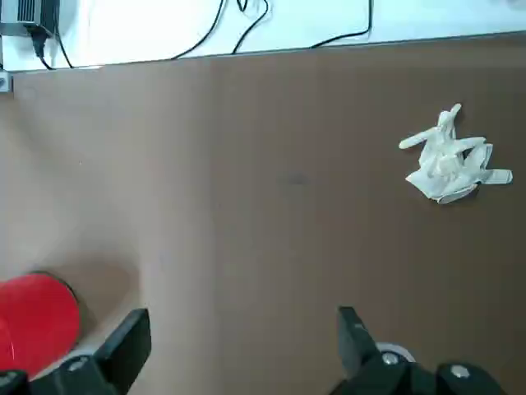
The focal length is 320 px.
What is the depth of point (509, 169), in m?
0.616
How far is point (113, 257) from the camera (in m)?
0.640
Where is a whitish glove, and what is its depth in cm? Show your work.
Position in the image: (446, 177)
Edges: (418, 188), (485, 140)
Apparent size = √((485 − 418)² + (188 − 140)²) = 82 px
True size ≈ 16.0 cm
Depth = focal length × true size ÷ apparent size = 320 × 16.0 ÷ 82 = 62.4 cm
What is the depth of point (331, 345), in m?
0.621
